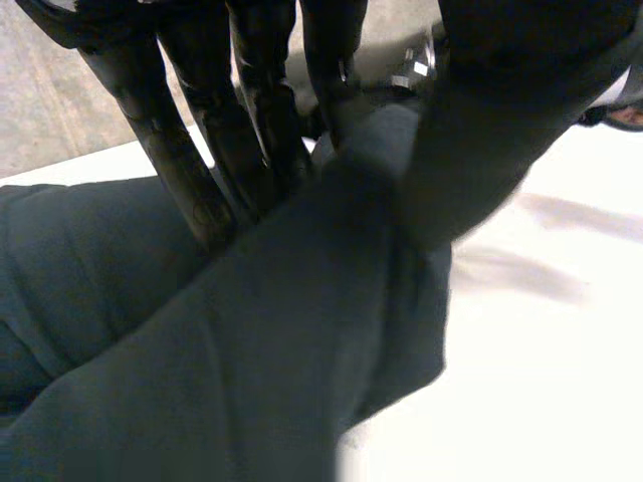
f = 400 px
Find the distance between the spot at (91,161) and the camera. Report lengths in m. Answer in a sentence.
Measured from the camera, the spot at (91,161) is 0.641 meters away.
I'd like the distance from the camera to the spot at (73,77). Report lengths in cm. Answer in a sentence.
From the viewpoint of this photo, the spot at (73,77) is 61.8 centimeters away.
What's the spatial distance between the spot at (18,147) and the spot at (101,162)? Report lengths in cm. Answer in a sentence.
As the crow flies, the spot at (18,147) to the spot at (101,162) is 11.8 centimeters.
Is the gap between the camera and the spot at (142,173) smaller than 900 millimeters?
yes
